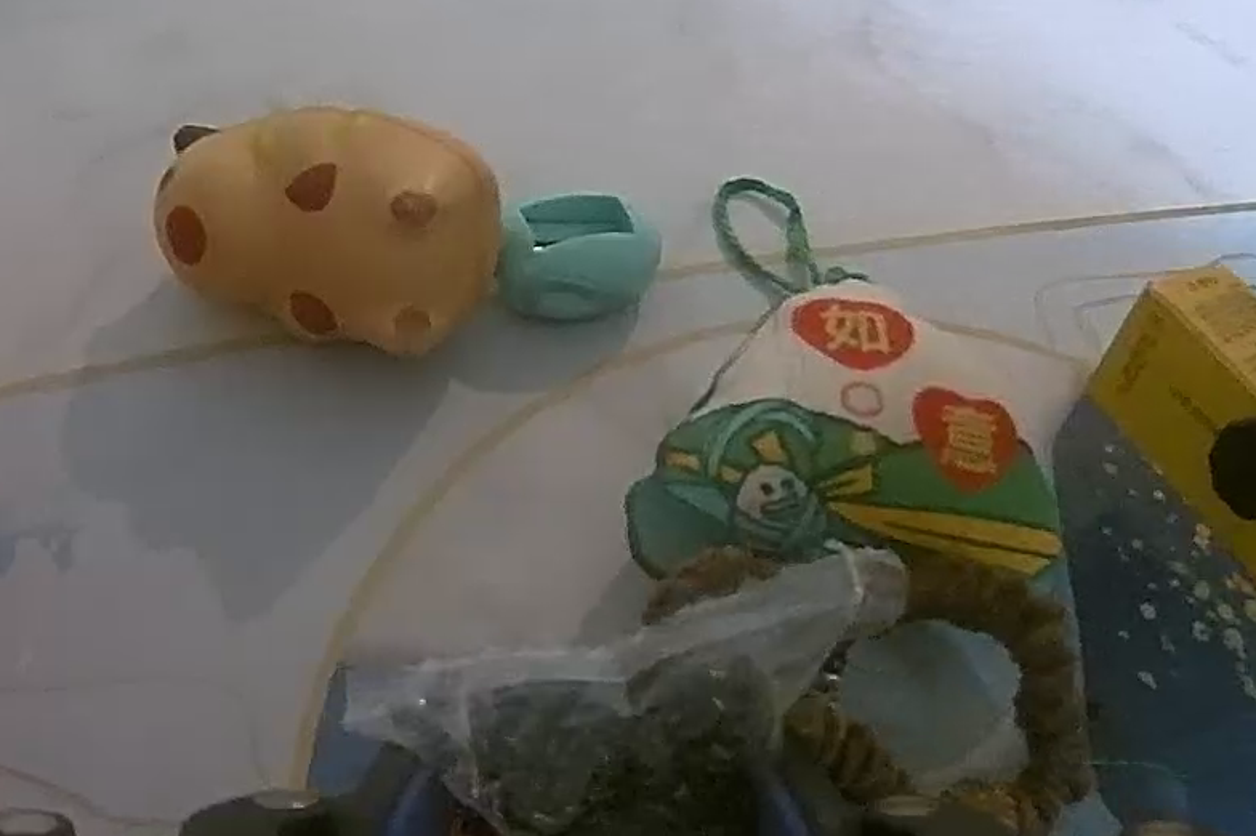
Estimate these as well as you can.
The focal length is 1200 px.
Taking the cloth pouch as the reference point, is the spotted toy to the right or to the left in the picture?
Left
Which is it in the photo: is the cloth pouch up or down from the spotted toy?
Down
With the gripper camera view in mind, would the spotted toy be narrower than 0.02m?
No
